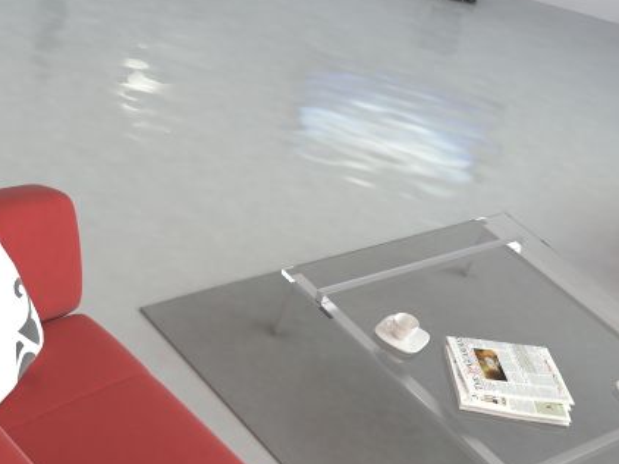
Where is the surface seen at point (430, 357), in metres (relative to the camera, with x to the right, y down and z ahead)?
(0.37, 0.38, 4.02)

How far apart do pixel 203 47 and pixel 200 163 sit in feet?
3.50

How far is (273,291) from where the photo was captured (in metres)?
4.58

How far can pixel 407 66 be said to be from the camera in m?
6.50

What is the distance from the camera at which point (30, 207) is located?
341 centimetres

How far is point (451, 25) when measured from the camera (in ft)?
23.3

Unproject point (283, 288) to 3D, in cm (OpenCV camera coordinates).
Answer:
(-9, 20, 461)

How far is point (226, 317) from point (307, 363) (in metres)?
0.32

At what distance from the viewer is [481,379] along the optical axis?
3.95 m

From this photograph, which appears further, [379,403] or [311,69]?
[311,69]

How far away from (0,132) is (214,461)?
2218mm

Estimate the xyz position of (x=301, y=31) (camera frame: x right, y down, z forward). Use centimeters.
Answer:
(-4, -100, 653)

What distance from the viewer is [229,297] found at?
176 inches

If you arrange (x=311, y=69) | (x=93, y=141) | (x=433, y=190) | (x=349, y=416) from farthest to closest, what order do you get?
(x=311, y=69)
(x=433, y=190)
(x=93, y=141)
(x=349, y=416)

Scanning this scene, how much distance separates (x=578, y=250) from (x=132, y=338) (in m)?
2.10

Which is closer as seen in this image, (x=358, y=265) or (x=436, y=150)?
(x=358, y=265)

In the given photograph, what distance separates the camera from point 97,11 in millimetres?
6107

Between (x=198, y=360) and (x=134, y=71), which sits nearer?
(x=198, y=360)

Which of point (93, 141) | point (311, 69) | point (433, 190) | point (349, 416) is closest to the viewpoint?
point (349, 416)

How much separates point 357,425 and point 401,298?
437mm

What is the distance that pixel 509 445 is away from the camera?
3.78 metres

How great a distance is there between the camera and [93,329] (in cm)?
352

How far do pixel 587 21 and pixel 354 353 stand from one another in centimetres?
393
